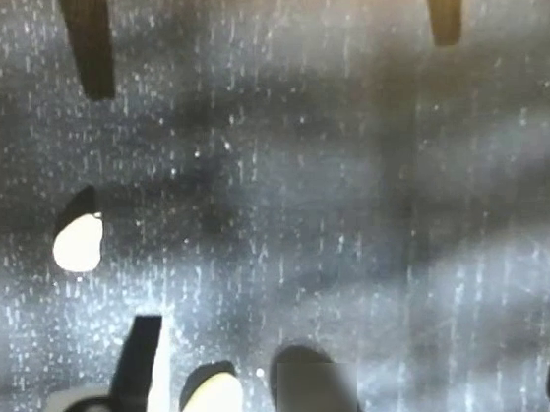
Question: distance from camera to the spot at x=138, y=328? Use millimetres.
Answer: 145 mm

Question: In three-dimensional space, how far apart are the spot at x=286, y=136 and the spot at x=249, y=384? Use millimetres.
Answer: 70 mm

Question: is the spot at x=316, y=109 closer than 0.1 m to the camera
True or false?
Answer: False

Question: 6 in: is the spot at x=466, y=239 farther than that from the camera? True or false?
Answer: True

